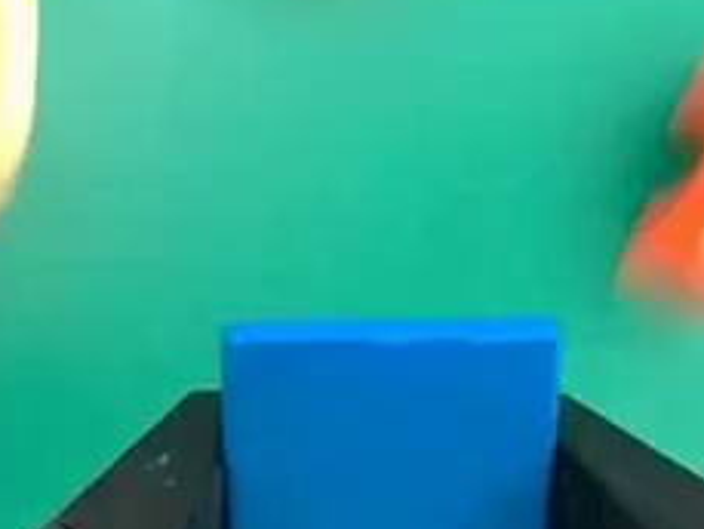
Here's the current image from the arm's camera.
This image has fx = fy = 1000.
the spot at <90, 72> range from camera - 21.5 centimetres
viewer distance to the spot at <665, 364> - 29.6 centimetres
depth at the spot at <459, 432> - 8.7 centimetres
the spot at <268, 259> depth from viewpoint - 23.2 centimetres
